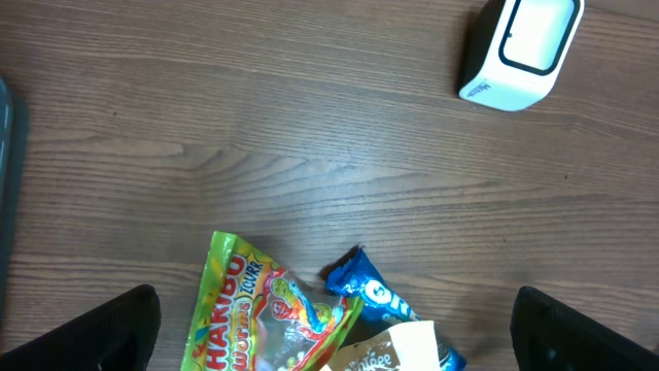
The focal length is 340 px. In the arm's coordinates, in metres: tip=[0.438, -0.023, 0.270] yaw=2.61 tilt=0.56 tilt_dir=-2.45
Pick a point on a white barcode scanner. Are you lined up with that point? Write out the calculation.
White barcode scanner: at (525, 29)
Going straight down, the gripper lands at: (277, 233)
Error right in the image ≈ 0.246 m
Error up in the image ≈ 0.214 m
Image right, in the arm's axes = (cos(yaw), sin(yaw)) = (cos(2.61), sin(2.61)) = (-0.862, 0.507)
Image up, in the arm's axes = (-sin(yaw), cos(yaw)) = (-0.507, -0.862)
Move = error right × image right + error up × image up = 0.246 × (-0.862, 0.507) + 0.214 × (-0.507, -0.862) = (-0.321, -0.060) m
New position = tip + move = (0.438, -0.023) + (-0.321, -0.060) = (0.117, -0.083) m
Length of the move = √((-0.321)² + (-0.060)²) = 0.327 m
Lined up (within 0.02 m)? 0.327 ≥ 0.02, so no
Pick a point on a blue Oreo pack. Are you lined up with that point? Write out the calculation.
Blue Oreo pack: at (355, 279)
Going straight down, the gripper lands at: (277, 233)
Error right in the image ≈ 0.080 m
Error up in the image ≈ -0.047 m
Image right, in the arm's axes = (cos(yaw), sin(yaw)) = (cos(2.61), sin(2.61)) = (-0.862, 0.507)
Image up, in the arm's axes = (-sin(yaw), cos(yaw)) = (-0.507, -0.862)
Move = error right × image right + error up × image up = 0.080 × (-0.862, 0.507) + (-0.047) × (-0.507, -0.862) = (-0.045, 0.081) m
New position = tip + move = (0.438, -0.023) + (-0.045, 0.081) = (0.393, 0.058) m
Length of the move = √((-0.045)² + 0.081²) = 0.093 m
Lined up (within 0.02 m)? 0.093 ≥ 0.02, so no
